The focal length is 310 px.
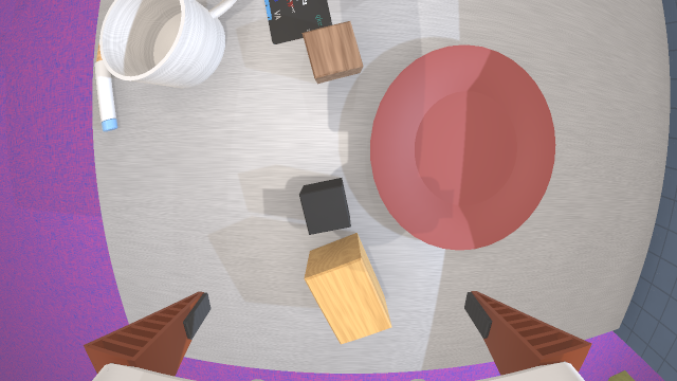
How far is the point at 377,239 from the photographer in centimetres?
28.5

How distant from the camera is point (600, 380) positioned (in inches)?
50.27

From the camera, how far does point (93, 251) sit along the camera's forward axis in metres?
1.041

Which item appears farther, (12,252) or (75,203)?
(12,252)

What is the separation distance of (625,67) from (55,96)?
169.3cm

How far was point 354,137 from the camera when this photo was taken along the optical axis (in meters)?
0.264

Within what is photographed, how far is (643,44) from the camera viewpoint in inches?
9.11

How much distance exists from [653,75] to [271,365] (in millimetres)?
619

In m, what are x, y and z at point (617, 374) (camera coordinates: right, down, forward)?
(1.953, 1.286, 1.274)

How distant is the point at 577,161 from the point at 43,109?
170.6 cm

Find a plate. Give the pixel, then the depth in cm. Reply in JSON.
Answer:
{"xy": [462, 147], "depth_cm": 26.2}

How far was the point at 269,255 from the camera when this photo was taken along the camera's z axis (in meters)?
0.289

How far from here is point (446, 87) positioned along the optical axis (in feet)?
0.811

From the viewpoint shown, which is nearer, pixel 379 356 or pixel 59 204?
pixel 379 356

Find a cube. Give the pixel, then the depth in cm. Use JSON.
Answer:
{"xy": [333, 52], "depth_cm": 21.3}

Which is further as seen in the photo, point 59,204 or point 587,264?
point 59,204

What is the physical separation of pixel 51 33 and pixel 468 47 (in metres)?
1.595

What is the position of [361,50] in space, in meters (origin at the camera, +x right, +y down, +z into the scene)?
(0.019, -0.120, 0.247)

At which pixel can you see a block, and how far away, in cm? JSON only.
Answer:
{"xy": [325, 206], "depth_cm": 24.2}

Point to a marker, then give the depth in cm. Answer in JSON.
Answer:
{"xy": [105, 95], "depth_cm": 23.7}

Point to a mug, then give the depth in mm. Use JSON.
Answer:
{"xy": [152, 36], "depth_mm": 230}

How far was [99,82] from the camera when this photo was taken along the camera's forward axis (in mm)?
232
